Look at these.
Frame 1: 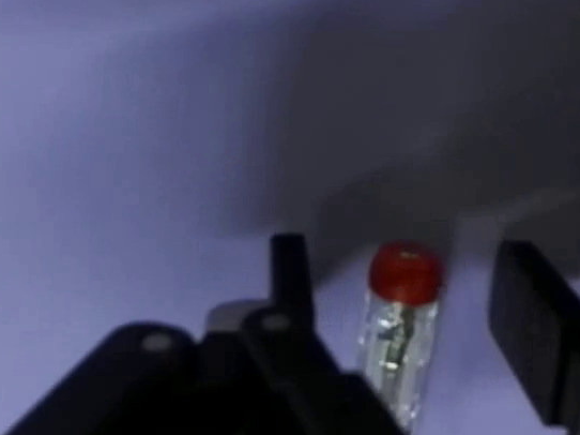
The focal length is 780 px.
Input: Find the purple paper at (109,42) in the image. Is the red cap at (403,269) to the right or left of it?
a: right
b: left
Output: a
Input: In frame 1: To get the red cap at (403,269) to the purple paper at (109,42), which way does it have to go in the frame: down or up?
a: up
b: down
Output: a
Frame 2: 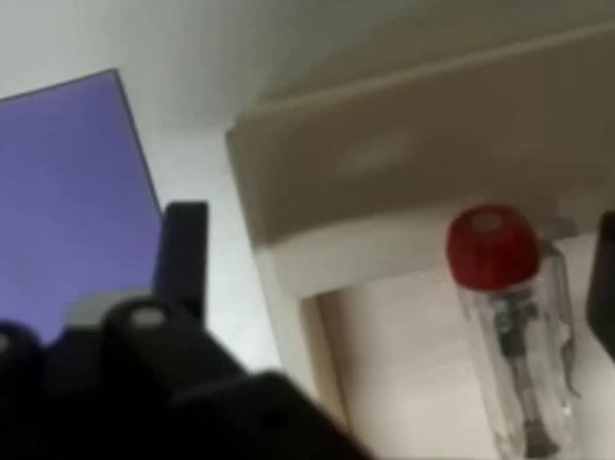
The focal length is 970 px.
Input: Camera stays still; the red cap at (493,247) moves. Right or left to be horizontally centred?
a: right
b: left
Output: b
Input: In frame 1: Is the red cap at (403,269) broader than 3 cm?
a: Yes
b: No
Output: b
